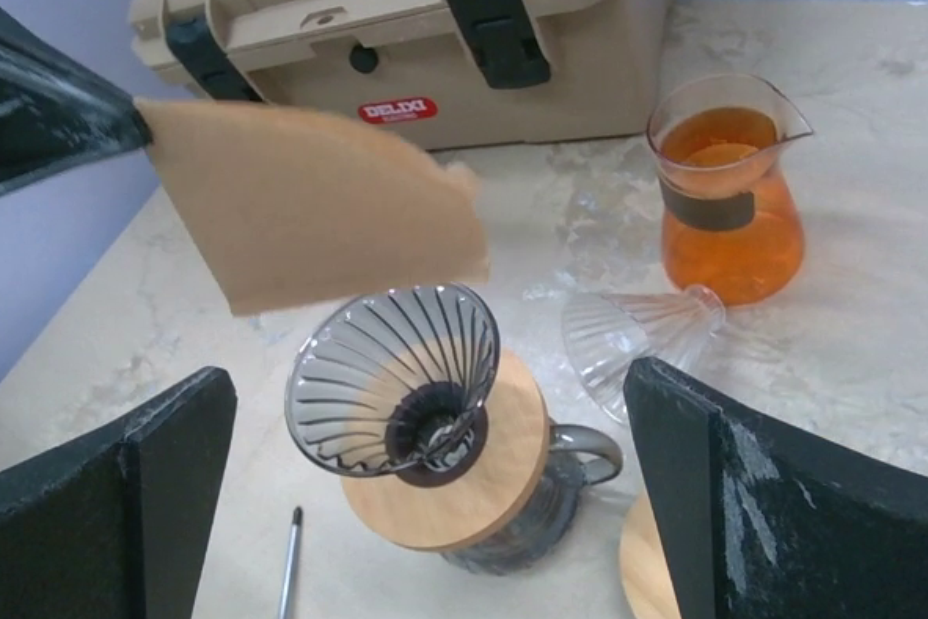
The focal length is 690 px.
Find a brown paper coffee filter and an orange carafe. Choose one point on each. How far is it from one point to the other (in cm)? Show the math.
Brown paper coffee filter: pixel (327, 214), depth ≈ 23.5 cm
Orange carafe: pixel (724, 124), depth ≈ 40.6 cm
Offset across the image ≈ 22.6 cm
Depth offset = 40.6 − 23.5 = 17.1 cm
Distance = √(offset across the image² + depth offset²) = √(22.6² + 17.1²) = 28.3 cm
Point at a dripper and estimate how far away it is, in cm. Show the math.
Position in the image: (619, 325)
Edges: (579, 376), (682, 290)
Size in the image = √((682 − 579)² + (376 − 290)²) = 134 px
True size ≈ 8.8 cm
Depth = focal length × true size / size in the image = 690 × 8.8 / 134 = 45.3 cm
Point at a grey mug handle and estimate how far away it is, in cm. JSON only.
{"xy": [577, 439], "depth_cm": 36.5}
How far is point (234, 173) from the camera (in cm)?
22.3
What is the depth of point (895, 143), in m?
0.461
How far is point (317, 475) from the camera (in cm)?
51.9
